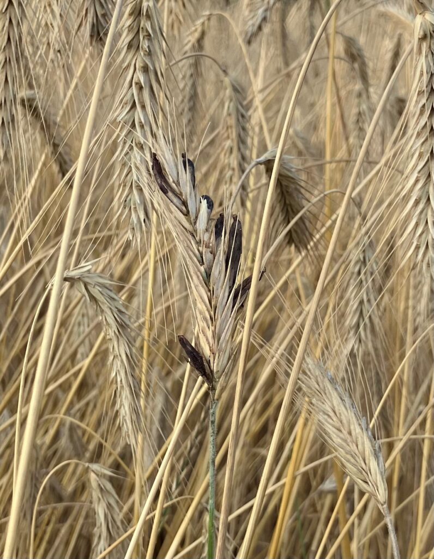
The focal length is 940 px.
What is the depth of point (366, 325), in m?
0.43
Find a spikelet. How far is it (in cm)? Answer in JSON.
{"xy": [204, 265], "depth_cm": 30.3}
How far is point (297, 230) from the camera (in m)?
0.42
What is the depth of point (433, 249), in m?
0.35
